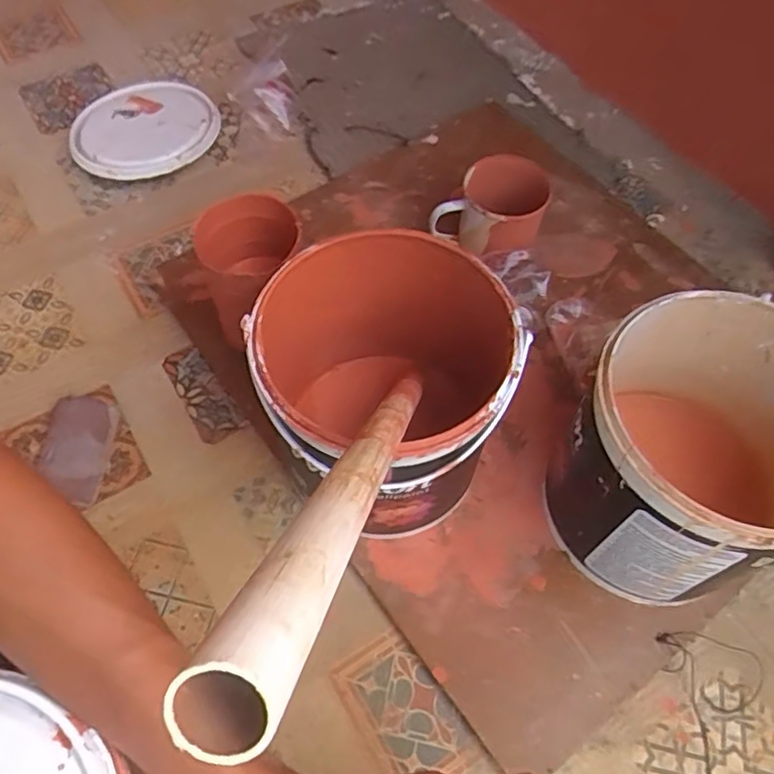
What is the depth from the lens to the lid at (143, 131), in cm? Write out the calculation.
Opposite edges: (69, 150), (219, 111)
Actual size across the view ≈ 18.7 cm
Size in the image = √((219 − 69)² + (150 − 111)²) = 155 px
Focal length ≈ 630 px
Depth = focal length × actual size / size in the image = 630 × 18.7 / 155 = 76.0 cm
